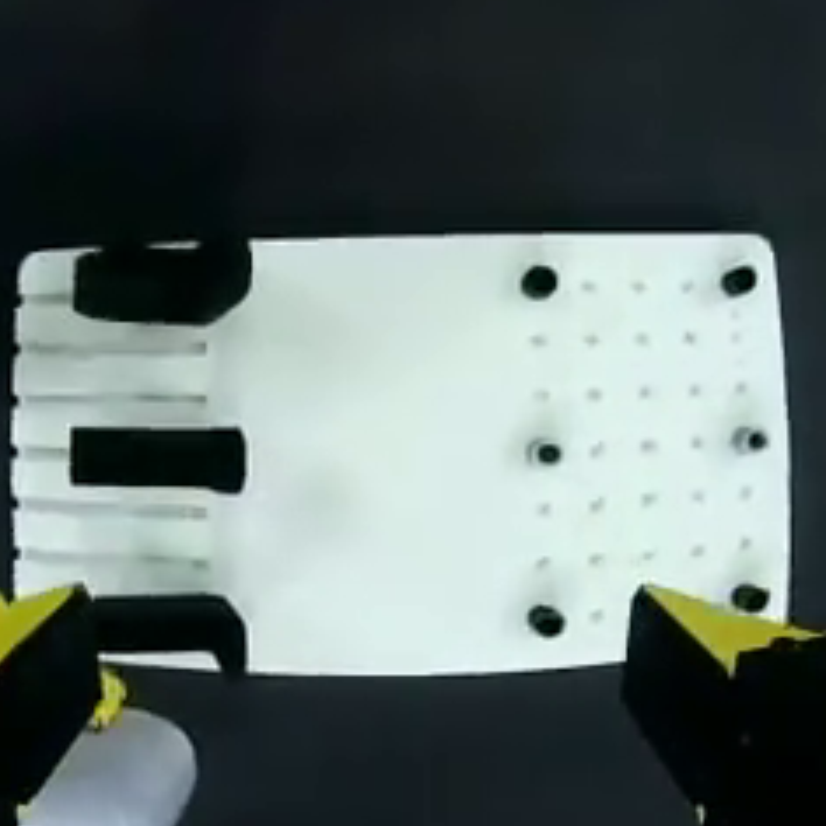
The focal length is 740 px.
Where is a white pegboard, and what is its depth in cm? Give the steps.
Location: (397, 379)
Edge pixels: (397, 239), (404, 672)
Apparent size = √((404 − 397)² + (672 − 239)²) = 433 px
Actual size ≈ 15.6 cm
Distance = focal length × actual size / apparent size = 740 × 15.6 / 433 = 26.7 cm
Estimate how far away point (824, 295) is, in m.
0.265
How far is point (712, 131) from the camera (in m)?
0.276
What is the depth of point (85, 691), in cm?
9.7
